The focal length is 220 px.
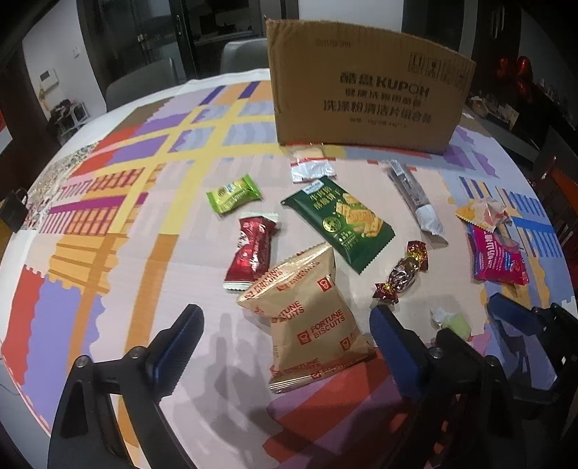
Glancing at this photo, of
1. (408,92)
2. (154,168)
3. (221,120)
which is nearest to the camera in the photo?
(408,92)

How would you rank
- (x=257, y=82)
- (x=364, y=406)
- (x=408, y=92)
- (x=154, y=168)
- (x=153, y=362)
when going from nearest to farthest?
(x=153, y=362), (x=364, y=406), (x=408, y=92), (x=154, y=168), (x=257, y=82)

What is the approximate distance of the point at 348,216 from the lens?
0.579 feet

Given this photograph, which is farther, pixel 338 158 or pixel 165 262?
pixel 338 158

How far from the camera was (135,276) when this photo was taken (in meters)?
0.164

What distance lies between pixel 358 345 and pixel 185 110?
490 millimetres

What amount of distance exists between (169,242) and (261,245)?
92mm

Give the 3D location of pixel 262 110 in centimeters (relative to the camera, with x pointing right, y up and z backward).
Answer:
(-4.3, 20.5, -32.7)

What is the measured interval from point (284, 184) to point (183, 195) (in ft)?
0.357

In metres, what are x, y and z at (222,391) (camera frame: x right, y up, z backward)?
(-0.043, -0.102, -0.114)

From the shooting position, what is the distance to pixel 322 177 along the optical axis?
20.3cm

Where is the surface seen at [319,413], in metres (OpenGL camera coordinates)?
(0.019, -0.111, -0.105)

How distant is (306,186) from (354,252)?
0.237 ft

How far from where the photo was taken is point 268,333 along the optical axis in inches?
5.40

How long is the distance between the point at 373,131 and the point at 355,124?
0.084 feet

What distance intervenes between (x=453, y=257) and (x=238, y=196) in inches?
8.05

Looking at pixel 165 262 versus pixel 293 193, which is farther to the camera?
pixel 293 193

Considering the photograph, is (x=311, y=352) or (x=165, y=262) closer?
(x=311, y=352)

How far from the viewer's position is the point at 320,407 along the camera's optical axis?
107 millimetres

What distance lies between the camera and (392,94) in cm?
18.6

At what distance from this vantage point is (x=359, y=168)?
0.748 feet

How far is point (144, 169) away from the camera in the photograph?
25.8 centimetres

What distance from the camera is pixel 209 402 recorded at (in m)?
0.109
